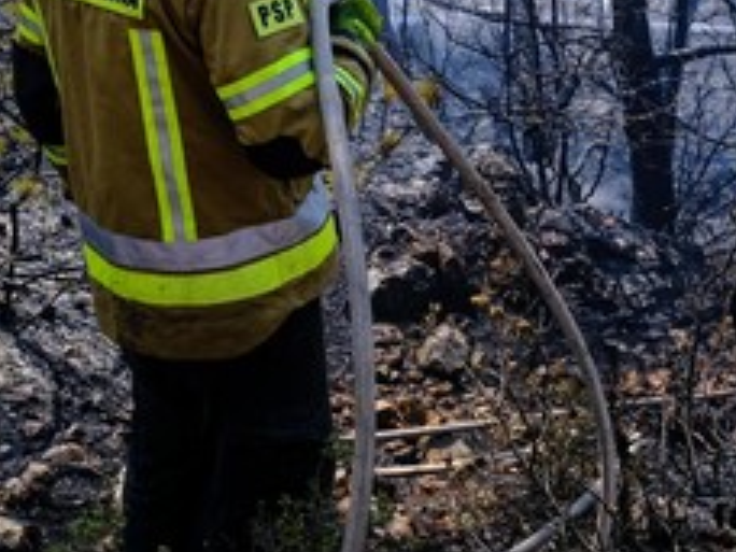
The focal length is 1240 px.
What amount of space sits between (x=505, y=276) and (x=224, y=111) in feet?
9.17

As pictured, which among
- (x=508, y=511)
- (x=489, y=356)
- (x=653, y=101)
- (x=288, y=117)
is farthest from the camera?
(x=653, y=101)

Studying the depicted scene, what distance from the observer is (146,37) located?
6.89ft

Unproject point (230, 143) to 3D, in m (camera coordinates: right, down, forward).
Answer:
(-0.23, -0.23, 2.20)

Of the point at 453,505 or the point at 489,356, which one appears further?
the point at 489,356

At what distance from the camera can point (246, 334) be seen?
227 centimetres

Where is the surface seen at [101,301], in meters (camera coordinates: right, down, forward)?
(-0.50, 0.05, 2.43)

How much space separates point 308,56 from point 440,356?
240cm

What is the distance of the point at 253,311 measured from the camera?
2254 millimetres

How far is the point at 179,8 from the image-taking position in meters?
2.07

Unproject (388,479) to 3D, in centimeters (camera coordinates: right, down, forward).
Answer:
(7, 58, 361)

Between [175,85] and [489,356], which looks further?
[489,356]

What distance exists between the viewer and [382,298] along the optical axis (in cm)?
486

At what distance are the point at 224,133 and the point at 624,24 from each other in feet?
15.1

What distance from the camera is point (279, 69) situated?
204 centimetres

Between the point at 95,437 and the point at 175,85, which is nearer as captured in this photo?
the point at 175,85

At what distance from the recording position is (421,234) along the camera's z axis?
553 centimetres

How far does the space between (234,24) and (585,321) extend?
3489 millimetres

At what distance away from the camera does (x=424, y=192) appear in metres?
6.17

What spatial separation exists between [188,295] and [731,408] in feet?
8.70

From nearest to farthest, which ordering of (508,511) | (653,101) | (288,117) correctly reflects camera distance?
(288,117)
(508,511)
(653,101)

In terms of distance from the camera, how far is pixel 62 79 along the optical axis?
228cm

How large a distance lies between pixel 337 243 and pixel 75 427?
5.44 feet
